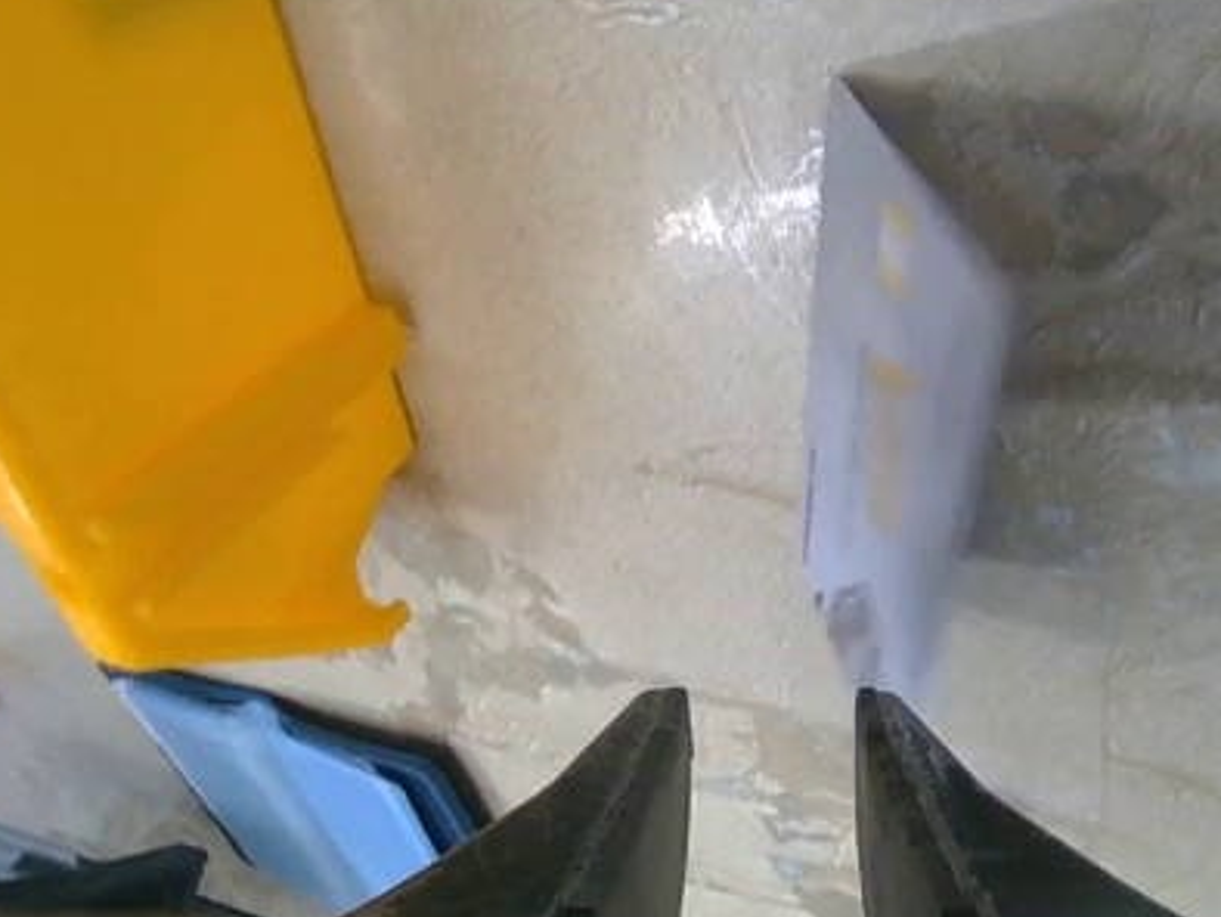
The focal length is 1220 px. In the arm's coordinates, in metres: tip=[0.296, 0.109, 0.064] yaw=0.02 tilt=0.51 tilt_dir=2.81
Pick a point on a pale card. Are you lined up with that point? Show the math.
Pale card: pixel (894, 410)
Going straight down, the gripper lands at: (926, 492)
Error right in the image ≈ -0.007 m
Error up in the image ≈ 0.012 m
Image right, in the arm's axes = (cos(yaw), sin(yaw)) = (cos(0.02), sin(0.02)) = (1.000, 0.020)
Image up, in the arm's axes = (-sin(yaw), cos(yaw)) = (-0.020, 1.000)
Move = error right × image right + error up × image up = -0.007 × (1.000, 0.020) + 0.012 × (-0.020, 1.000) = (-0.007, 0.012) m
Goal = tip + move = (0.296, 0.109) + (-0.007, 0.012) = (0.289, 0.121) m
Length of the move = √((-0.007)² + 0.012²) = 0.014 m
Lined up (within 0.02 m)? 0.014 < 0.02, so yes
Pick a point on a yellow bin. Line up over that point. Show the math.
Yellow bin: pixel (69, 209)
Going straight down, the gripper lands at: (926, 492)
Error right in the image ≈ -0.104 m
Error up in the image ≈ 0.043 m
Image right, in the arm's axes = (cos(yaw), sin(yaw)) = (cos(0.02), sin(0.02)) = (1.000, 0.020)
Image up, in the arm's axes = (-sin(yaw), cos(yaw)) = (-0.020, 1.000)
Move = error right × image right + error up × image up = -0.104 × (1.000, 0.020) + 0.043 × (-0.020, 1.000) = (-0.105, 0.041) m
Goal = tip + move = (0.296, 0.109) + (-0.105, 0.041) = (0.191, 0.150) m
Length of the move = √((-0.105)² + 0.041²) = 0.113 m
Lined up before moving (within 0.02 m)? 0.113 ≥ 0.02, so no
